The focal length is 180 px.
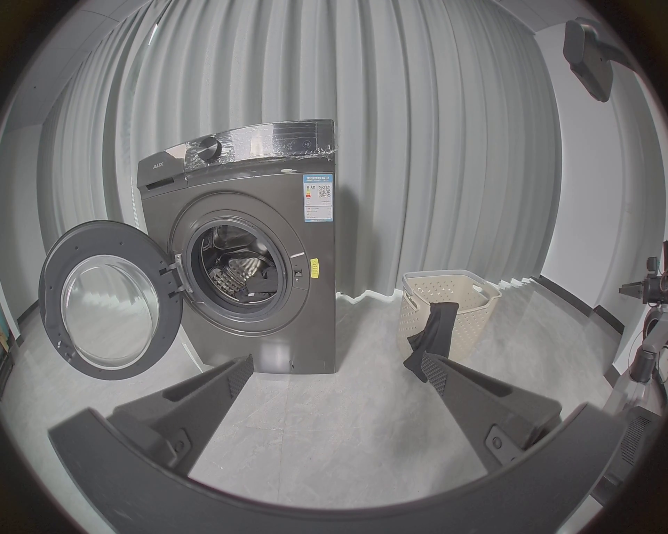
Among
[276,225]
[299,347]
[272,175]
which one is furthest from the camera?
[299,347]

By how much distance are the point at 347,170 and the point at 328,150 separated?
600 millimetres

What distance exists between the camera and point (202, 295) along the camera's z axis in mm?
496

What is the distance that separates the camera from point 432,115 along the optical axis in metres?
0.720

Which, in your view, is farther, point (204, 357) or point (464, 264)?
point (464, 264)

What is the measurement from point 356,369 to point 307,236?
1.927 ft

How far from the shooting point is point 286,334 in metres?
0.552

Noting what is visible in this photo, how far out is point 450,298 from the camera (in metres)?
0.792

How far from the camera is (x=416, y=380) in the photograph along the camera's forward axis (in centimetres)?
61.0

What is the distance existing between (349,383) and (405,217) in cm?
92.7

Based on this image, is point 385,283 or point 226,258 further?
point 385,283

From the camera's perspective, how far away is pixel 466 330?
1.911ft

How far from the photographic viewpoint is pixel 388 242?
1.041 metres

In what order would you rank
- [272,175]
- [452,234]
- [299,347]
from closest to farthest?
[272,175] → [299,347] → [452,234]

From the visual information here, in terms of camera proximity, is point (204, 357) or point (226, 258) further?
point (226, 258)

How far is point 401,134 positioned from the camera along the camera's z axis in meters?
0.774

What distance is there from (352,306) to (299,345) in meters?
0.582

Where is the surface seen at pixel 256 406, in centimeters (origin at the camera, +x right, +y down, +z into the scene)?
(-27.8, 50.6, 51.8)

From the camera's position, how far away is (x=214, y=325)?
0.535 meters

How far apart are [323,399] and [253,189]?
70.4 centimetres

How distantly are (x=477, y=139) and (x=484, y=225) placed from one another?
58.9 cm

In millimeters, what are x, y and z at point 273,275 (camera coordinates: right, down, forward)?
(-213, 32, 616)

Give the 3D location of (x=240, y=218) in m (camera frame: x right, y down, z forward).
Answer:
(-0.234, -0.120, 0.413)
